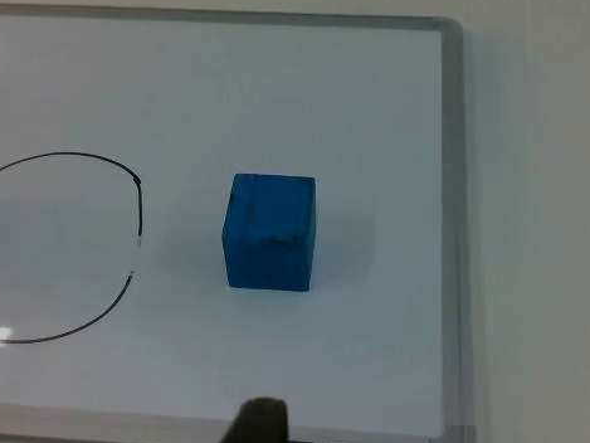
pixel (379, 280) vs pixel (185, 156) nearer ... pixel (379, 280)
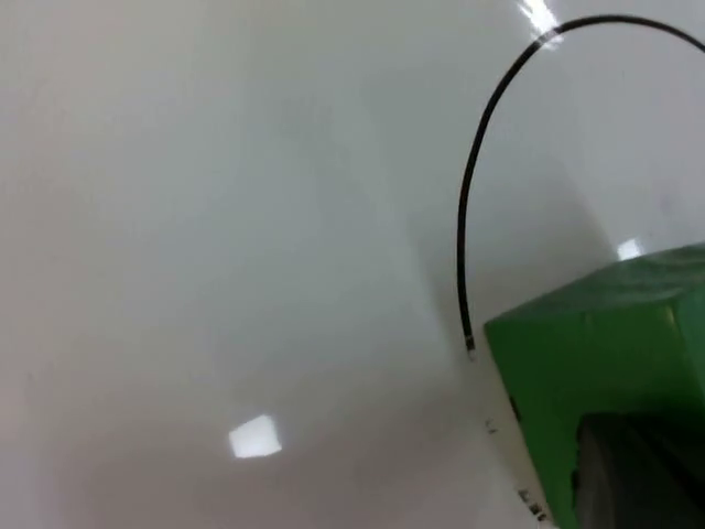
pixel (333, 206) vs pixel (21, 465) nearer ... pixel (21, 465)
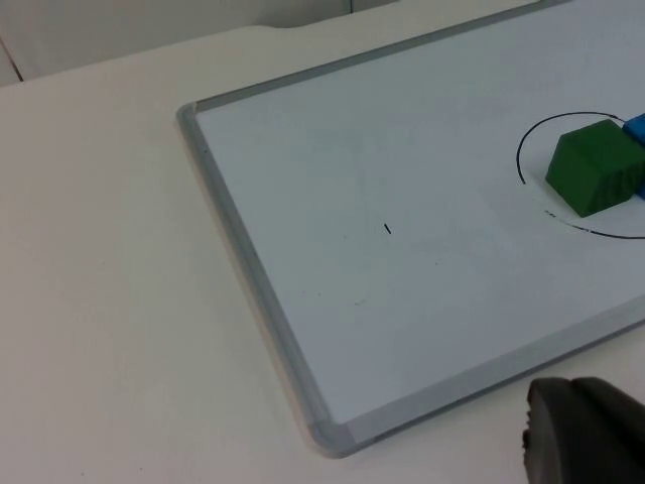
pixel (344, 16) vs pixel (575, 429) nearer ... pixel (575, 429)
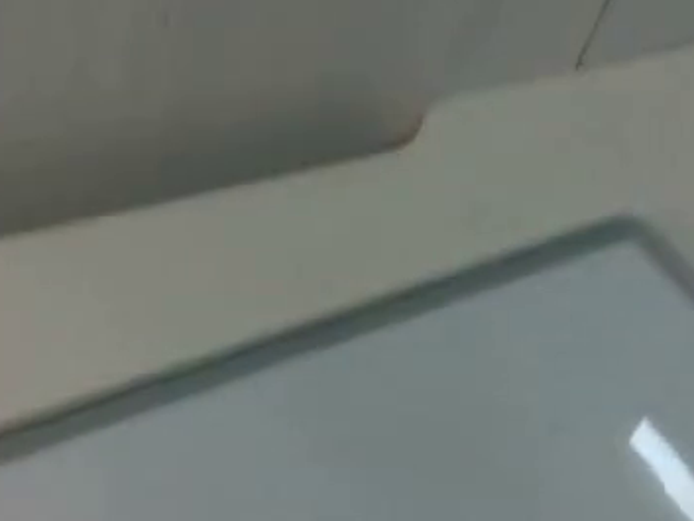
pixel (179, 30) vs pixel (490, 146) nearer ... pixel (179, 30)
